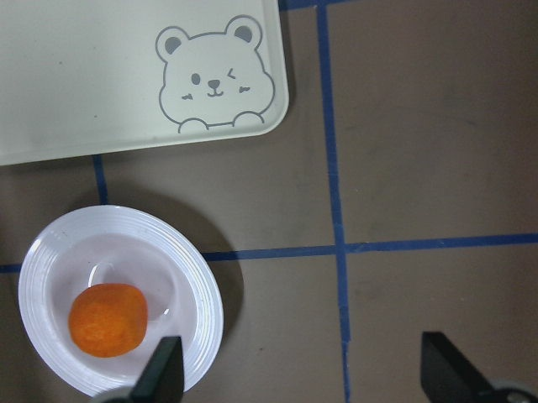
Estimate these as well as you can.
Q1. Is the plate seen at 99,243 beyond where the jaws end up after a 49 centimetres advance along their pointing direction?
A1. No

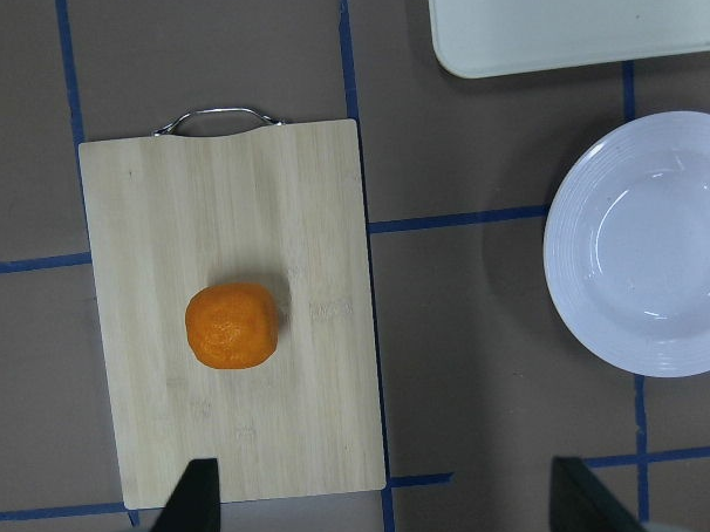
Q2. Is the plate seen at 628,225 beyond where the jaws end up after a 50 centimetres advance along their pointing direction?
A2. No

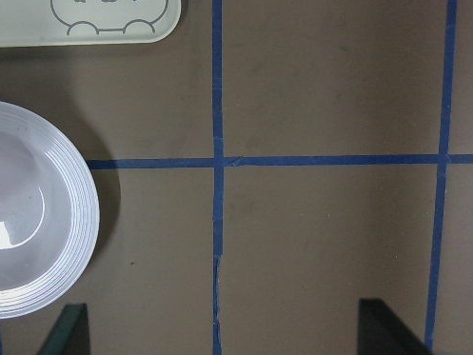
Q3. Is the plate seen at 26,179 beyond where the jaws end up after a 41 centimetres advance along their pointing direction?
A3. No

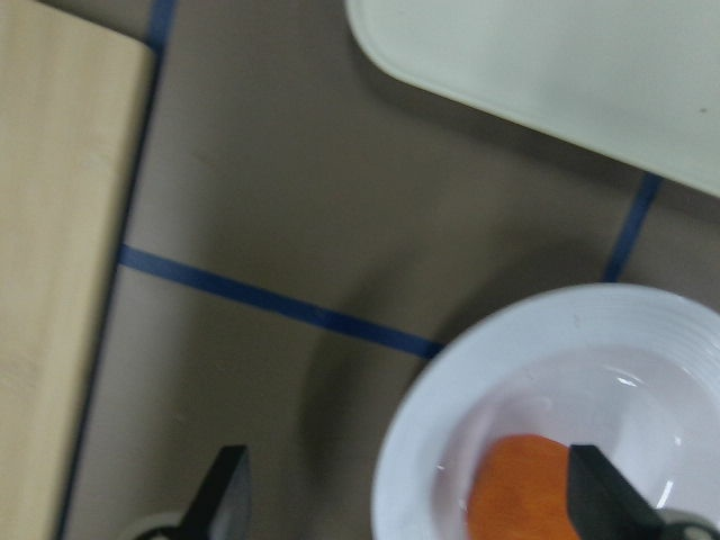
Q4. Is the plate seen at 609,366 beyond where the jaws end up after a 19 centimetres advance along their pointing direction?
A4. No

